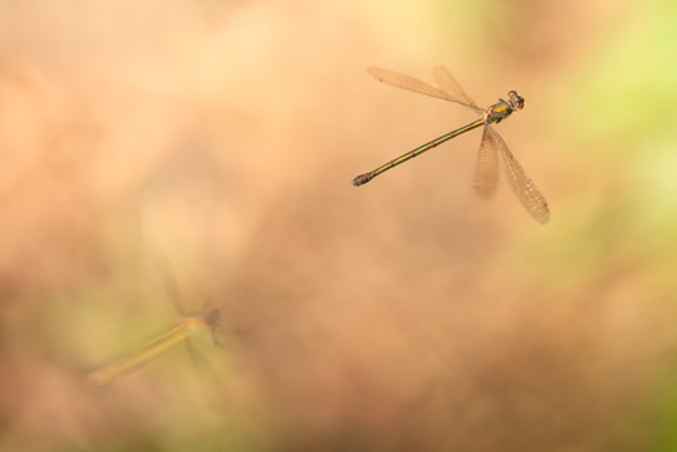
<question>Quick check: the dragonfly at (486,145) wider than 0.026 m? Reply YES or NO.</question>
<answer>YES</answer>
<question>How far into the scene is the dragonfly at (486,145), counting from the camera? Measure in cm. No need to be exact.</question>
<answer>13 cm</answer>
